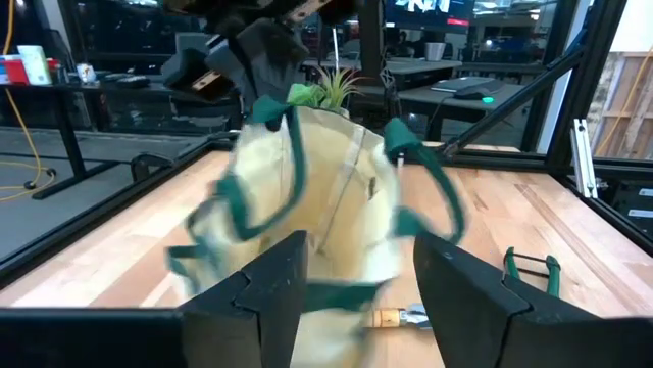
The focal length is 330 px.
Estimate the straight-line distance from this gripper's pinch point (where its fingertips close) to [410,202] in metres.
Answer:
0.44

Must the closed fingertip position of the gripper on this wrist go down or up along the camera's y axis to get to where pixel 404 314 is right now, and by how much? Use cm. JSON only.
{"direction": "down", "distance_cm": 10.1}

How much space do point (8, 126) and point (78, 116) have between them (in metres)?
0.76

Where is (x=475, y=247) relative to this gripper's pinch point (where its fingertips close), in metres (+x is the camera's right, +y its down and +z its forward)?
(0.179, 0.059, 0.314)

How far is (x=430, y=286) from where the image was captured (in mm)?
91

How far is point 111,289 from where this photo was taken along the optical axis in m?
0.33

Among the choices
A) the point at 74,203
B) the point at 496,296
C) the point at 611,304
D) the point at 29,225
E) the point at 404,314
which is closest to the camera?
the point at 496,296

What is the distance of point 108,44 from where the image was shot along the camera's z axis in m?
3.54

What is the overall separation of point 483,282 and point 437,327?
0.083 ft

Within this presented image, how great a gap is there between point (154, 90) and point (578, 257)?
219.4 centimetres

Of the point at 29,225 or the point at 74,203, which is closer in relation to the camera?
the point at 29,225

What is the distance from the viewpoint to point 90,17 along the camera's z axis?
11.378 feet

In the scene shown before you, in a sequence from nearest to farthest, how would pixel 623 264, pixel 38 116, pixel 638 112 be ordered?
1. pixel 623 264
2. pixel 638 112
3. pixel 38 116

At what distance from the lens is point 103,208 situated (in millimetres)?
464

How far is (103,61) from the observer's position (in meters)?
3.58

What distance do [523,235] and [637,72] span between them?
3709 millimetres

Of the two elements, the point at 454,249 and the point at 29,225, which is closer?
the point at 454,249

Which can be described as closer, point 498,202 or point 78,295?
point 78,295

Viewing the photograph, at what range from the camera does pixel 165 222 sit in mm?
458

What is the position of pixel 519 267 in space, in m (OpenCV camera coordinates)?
(0.226, 0.095, 0.390)

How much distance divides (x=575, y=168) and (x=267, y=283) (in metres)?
0.73

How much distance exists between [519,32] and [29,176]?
4622 millimetres

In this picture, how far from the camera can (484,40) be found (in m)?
3.36

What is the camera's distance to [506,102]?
0.67 metres

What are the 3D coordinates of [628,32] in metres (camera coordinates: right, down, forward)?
(2.605, -1.352, 2.860)

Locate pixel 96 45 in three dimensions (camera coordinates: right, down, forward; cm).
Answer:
(-252.7, -153.5, 354.2)

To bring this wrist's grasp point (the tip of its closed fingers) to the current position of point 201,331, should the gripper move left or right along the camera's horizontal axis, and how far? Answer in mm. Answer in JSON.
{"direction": "left", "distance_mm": 26}
